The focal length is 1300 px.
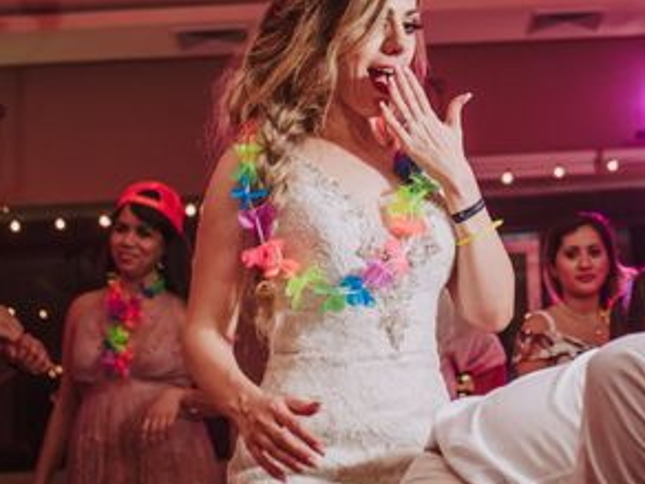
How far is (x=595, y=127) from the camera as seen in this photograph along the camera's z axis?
7.89 metres

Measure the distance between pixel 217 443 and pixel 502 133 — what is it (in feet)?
9.04

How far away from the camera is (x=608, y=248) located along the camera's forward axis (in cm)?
424

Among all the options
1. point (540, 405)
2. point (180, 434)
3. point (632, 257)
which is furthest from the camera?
point (632, 257)

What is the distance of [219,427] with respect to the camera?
235 inches

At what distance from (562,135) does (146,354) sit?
4158mm

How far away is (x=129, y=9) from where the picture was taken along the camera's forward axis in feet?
24.0

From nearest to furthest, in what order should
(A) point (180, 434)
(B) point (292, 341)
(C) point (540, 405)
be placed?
(C) point (540, 405) < (B) point (292, 341) < (A) point (180, 434)

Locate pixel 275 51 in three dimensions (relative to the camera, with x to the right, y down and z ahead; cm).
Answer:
(-7, -30, 206)

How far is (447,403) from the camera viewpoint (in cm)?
184

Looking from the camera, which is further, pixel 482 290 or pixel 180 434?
pixel 180 434

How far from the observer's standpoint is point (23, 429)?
7488mm

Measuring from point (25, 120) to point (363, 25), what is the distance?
6.47 metres

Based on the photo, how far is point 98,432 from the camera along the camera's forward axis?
4.36m

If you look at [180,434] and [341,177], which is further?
[180,434]

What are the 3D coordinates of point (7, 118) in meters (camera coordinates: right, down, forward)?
(-1.91, -0.76, 8.13)

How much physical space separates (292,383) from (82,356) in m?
2.70

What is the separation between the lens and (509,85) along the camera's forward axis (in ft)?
26.0

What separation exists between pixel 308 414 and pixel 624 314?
5.66 ft

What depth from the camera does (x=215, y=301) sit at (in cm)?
193

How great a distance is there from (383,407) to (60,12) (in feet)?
19.4

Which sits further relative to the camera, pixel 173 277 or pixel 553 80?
pixel 553 80

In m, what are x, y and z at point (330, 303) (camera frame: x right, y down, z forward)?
(0.01, 0.09, 1.87)
